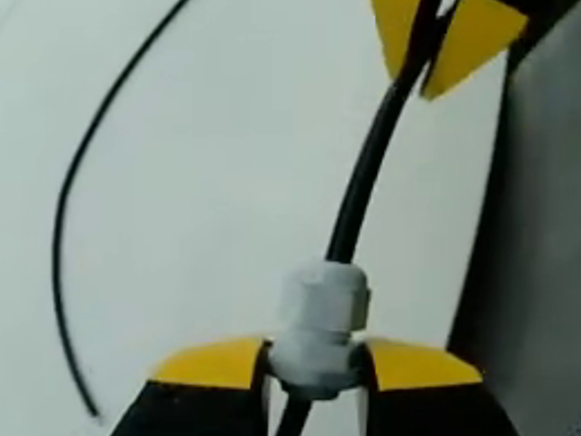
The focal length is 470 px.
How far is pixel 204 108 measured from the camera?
1.127ft

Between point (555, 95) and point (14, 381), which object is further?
point (14, 381)

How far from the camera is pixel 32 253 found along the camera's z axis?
346 mm

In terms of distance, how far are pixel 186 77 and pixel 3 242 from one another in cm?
21.7

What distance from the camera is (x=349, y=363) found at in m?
0.11

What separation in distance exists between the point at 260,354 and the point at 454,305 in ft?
0.58

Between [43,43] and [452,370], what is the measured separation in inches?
19.68

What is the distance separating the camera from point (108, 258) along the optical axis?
32.5 cm

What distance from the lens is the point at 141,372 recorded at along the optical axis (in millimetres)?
291

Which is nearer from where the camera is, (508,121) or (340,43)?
(508,121)

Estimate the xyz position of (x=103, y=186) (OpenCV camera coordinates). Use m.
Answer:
(-0.144, -0.020, 0.346)

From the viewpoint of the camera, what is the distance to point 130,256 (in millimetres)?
321

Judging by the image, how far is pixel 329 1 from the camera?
347 millimetres

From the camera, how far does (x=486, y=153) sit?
0.28 m

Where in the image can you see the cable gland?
(322, 320)

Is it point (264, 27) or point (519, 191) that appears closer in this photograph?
point (519, 191)

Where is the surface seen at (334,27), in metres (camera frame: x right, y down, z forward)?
(0.033, -0.143, 0.337)

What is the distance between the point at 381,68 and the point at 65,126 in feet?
0.89
